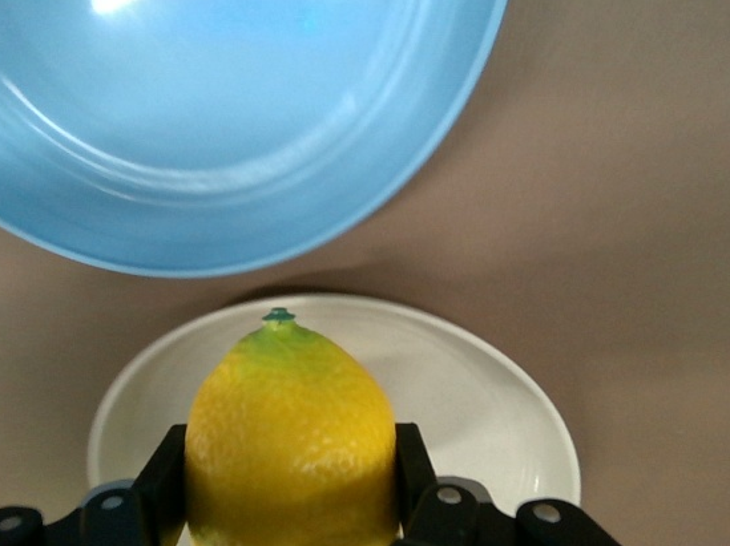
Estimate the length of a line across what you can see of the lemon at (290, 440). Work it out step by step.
Physical span: about 5.2 cm
Edges: (186, 440), (394, 440)
Apparent span = 394 - 186 = 208 px
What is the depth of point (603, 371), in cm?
20.2
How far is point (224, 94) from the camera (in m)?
0.16
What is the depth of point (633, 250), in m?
0.18
